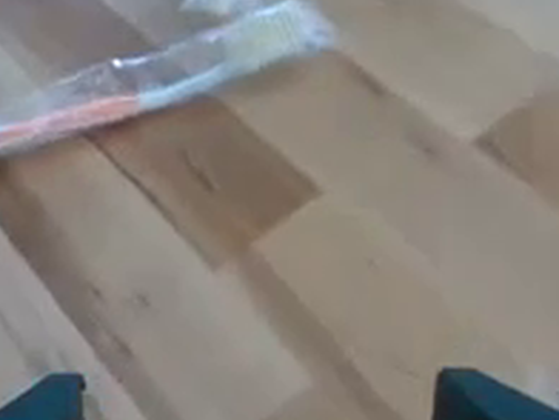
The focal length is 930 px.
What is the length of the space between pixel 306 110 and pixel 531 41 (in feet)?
0.26

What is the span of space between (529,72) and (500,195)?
0.167 ft

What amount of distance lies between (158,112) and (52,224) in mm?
56

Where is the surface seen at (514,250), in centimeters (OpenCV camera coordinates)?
(6.7, 1.2, 27.3)

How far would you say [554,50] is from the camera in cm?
31.7

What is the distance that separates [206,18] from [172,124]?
0.173 feet

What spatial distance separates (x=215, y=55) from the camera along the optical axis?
0.34m

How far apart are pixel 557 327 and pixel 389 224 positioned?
58mm

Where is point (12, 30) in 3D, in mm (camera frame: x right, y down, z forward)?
(-109, -74, 372)

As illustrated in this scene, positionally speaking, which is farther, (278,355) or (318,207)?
(318,207)

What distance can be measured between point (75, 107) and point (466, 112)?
0.14m

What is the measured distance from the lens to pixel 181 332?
274 millimetres

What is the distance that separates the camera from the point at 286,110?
320mm

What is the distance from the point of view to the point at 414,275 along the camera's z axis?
27.3cm

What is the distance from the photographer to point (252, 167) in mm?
307

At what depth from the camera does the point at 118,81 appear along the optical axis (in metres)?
0.34

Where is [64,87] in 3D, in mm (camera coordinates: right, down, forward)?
(-81, -46, 341)

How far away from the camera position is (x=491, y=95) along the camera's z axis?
309 millimetres

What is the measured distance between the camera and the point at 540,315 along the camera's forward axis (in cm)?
26.0
